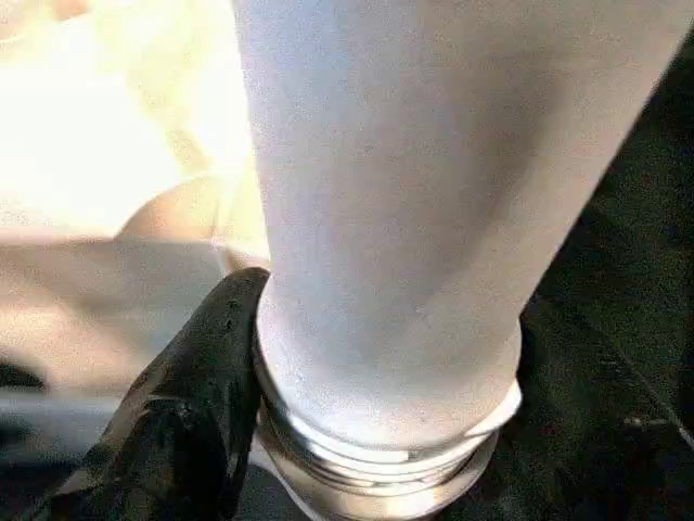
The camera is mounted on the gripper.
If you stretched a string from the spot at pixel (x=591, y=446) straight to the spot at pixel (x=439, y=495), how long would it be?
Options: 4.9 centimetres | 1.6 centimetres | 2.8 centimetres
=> 2.8 centimetres
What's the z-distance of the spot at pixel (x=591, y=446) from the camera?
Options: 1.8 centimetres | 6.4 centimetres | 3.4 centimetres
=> 6.4 centimetres
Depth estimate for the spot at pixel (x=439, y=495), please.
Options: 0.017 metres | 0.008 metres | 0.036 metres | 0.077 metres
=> 0.077 metres
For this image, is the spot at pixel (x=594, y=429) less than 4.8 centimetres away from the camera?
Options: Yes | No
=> No
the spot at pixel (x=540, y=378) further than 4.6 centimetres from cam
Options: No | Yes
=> Yes
